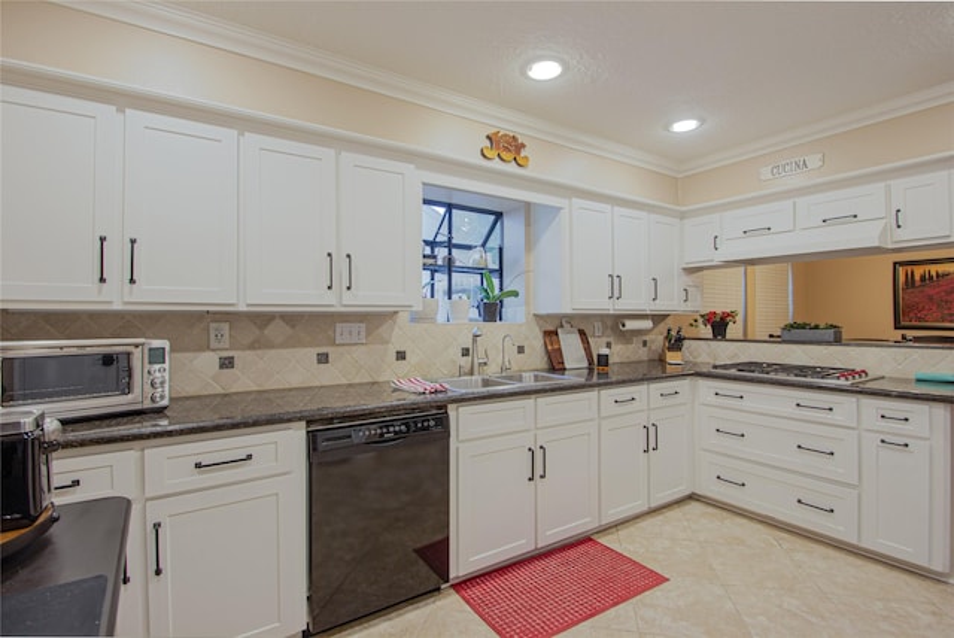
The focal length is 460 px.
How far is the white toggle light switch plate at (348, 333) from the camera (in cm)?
258.9
